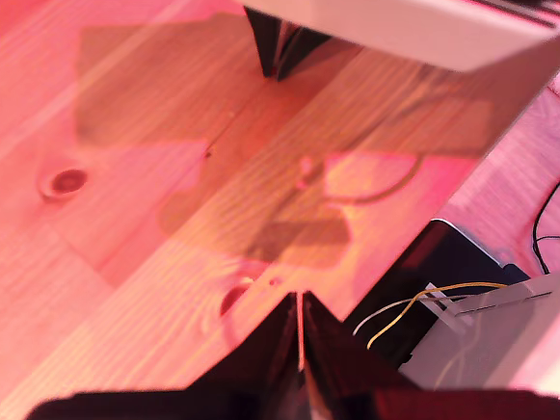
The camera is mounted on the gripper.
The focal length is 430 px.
<question>What's the distance between the surface at (312, 180) and the surface at (167, 328) (cm)?</question>
<answer>The distance separating the surface at (312, 180) and the surface at (167, 328) is roughly 9.8 centimeters.</answer>
<question>How far off is the surface at (312, 180) from whoever took this picture (cm)?</question>
<answer>The surface at (312, 180) sits 21.8 centimeters from the camera.</answer>
<question>Tell me if the surface at (94, 167) is nearer to the camera than 9.7 centimeters.</question>
<answer>No</answer>
<question>I'd like the distance from the camera to the surface at (124, 151). [cm]</question>
<answer>The surface at (124, 151) is at a depth of 21.7 centimeters.</answer>
<question>What's the camera depth reading for the surface at (555, 319) (cm)?</question>
<answer>The range from the camera to the surface at (555, 319) is 20.0 centimeters.</answer>
<question>At what distance from the camera does the surface at (167, 328) appear (cm)?</question>
<answer>The depth of the surface at (167, 328) is 19.9 centimeters.</answer>
<question>Roughly how far is the surface at (408, 135) from the surface at (124, 151) in the actual scene (cm)?</question>
<answer>Between the surface at (408, 135) and the surface at (124, 151), the distance is 14.4 centimeters.</answer>
